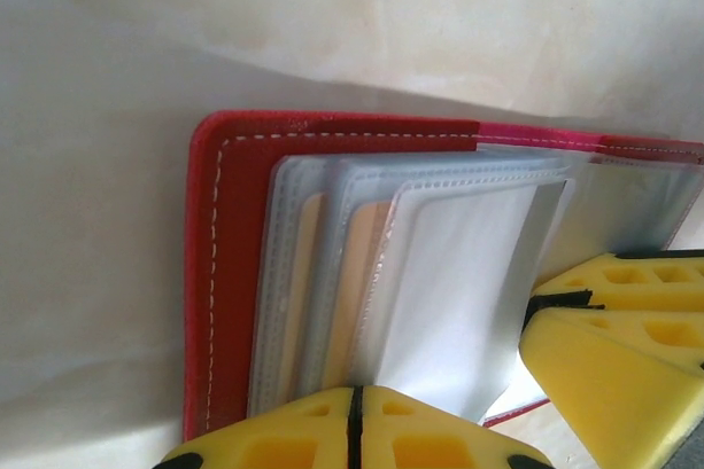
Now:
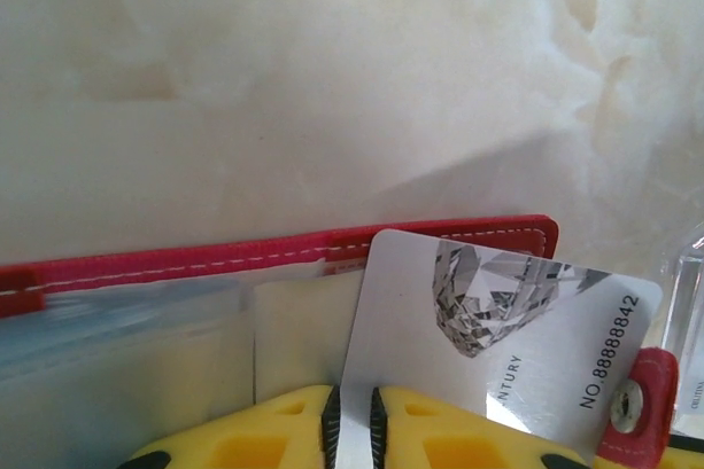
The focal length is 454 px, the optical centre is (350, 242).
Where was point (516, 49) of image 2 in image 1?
out of view
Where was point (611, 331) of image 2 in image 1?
out of view
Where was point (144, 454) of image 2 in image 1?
on the gripper
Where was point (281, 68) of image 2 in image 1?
out of view
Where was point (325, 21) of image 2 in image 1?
out of view
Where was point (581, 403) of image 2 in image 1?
out of view
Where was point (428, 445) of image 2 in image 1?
on the gripper
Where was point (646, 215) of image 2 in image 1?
out of view
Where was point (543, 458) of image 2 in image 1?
on the gripper
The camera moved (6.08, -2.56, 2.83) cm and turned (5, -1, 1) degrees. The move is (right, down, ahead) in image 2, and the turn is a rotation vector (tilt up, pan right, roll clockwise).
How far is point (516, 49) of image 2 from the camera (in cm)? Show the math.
Match in image 1: out of view, so can't triangulate
Estimated depth ≈ 8.7 cm
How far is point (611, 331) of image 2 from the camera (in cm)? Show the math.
Match in image 1: out of view, so can't triangulate
Estimated depth ≈ 8.4 cm
